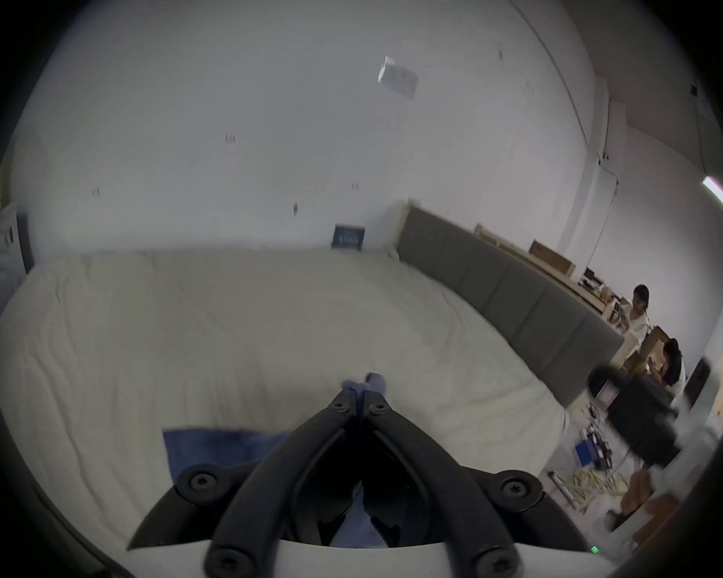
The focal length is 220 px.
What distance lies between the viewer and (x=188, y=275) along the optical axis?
569 mm

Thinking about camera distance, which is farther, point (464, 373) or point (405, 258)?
point (405, 258)

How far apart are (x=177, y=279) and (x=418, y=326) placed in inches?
29.92

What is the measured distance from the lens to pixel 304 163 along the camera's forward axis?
2.852ft

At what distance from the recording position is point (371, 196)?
1.118 meters

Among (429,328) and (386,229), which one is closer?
(429,328)

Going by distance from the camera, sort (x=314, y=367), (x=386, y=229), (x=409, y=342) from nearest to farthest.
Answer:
(x=314, y=367) → (x=409, y=342) → (x=386, y=229)

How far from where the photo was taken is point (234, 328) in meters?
0.466

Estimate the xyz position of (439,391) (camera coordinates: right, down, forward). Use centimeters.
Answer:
(18.2, 24.0, 47.1)

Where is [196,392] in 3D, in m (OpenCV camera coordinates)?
(-0.294, 0.182, 0.302)

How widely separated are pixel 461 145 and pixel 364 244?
935 mm

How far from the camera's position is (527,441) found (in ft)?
1.194

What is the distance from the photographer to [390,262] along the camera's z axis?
1.089 m

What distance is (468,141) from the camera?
1179 millimetres

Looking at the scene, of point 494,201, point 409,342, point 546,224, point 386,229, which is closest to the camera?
point 409,342

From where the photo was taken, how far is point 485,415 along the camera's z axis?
429mm

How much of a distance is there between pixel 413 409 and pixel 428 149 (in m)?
1.289

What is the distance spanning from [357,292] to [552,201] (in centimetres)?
273.0

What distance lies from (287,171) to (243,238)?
35.2 centimetres

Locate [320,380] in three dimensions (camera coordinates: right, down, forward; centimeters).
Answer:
(-8.2, 18.4, 42.2)

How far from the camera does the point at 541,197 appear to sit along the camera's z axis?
1.975 meters

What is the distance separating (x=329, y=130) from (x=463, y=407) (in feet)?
3.675

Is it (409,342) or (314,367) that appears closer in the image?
(314,367)
